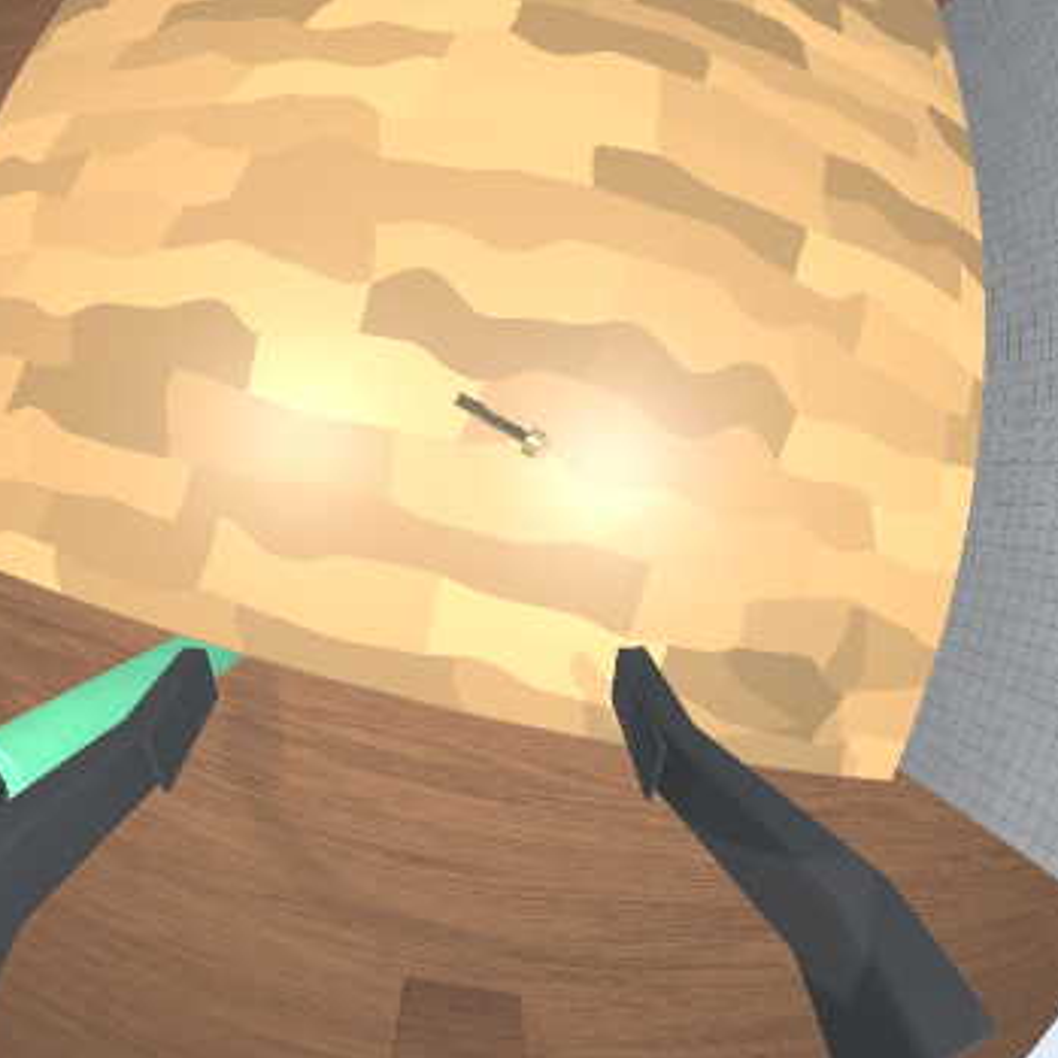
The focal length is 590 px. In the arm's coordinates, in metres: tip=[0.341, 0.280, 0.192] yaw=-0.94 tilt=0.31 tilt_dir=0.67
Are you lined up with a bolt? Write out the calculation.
Bolt: at (504, 425)
Where the gripper would land: (448, 550)
Offset right in the image ≈ 0.037 m
Offset up in the image ≈ 0.081 m
Image right, in the arm's axes = (cos(yaw), sin(yaw)) = (cos(-0.94), sin(-0.94)) = (0.590, -0.808)
Image up, in the arm's axes = (-sin(yaw), cos(yaw)) = (0.808, 0.590)
Move = offset right × image right + offset up × image up = 0.037 × (0.590, -0.808) + 0.081 × (0.808, 0.590) = (0.087, 0.018) m
Goal = tip + move = (0.341, 0.280) + (0.087, 0.018) = (0.428, 0.298) m
Length of the move = √(0.087² + 0.018²) = 0.089 m
Lined up (within 0.02 m)? 0.089 ≥ 0.02, so no
